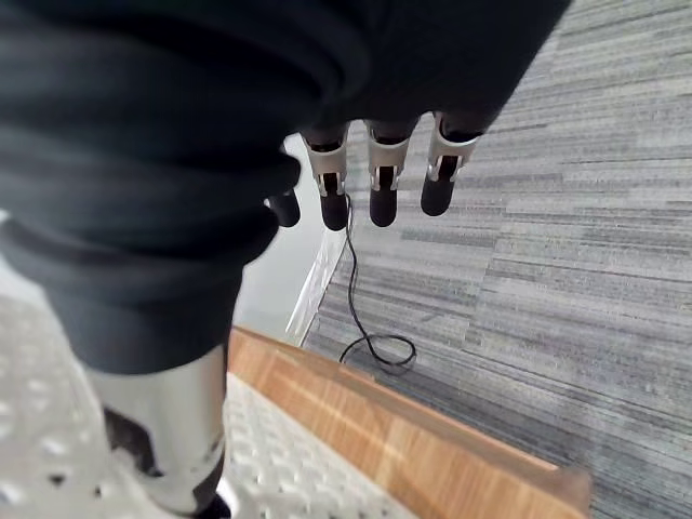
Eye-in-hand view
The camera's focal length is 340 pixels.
Tell me the depth offset from the spot at (177, 282) to the spot at (558, 115). Report lengths in cm. Return JSON.
Answer: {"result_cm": 63.4}
Depth reading at the spot at (320, 249) in cm? Return JSON.
Answer: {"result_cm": 91.0}
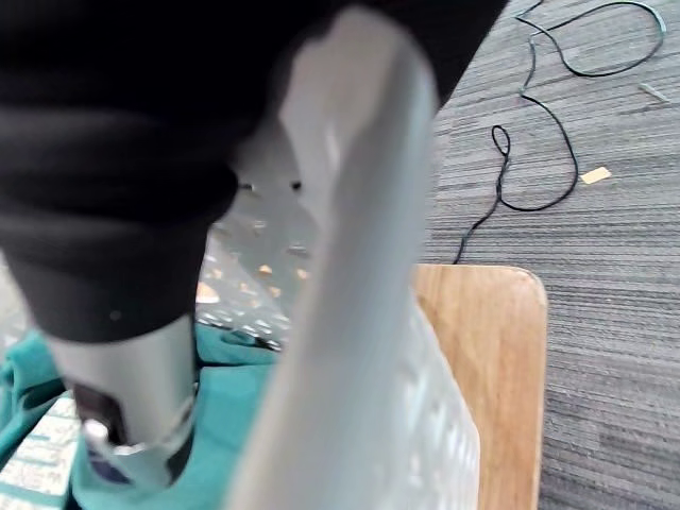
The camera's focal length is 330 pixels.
Tell me the depth offset from the spot at (145, 352) to the spot at (587, 315). Report lengths in cm. Return JSON.
Answer: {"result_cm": 50.2}
Depth reading at the spot at (56, 172) in cm? Return JSON.
Answer: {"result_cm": 4.7}
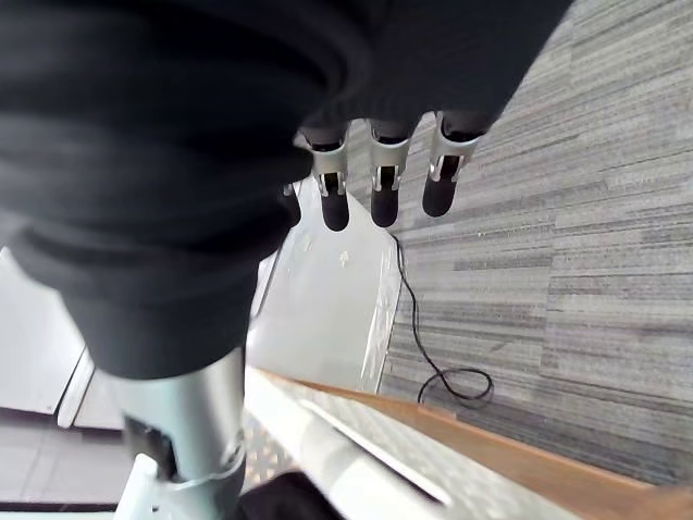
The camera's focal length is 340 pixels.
Tell me the depth offset from the spot at (395, 495) to the spot at (584, 67). Report lengths in cm. Return JSON.
Answer: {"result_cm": 56.5}
Depth reading at the spot at (224, 222) in cm? Return JSON.
Answer: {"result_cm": 6.1}
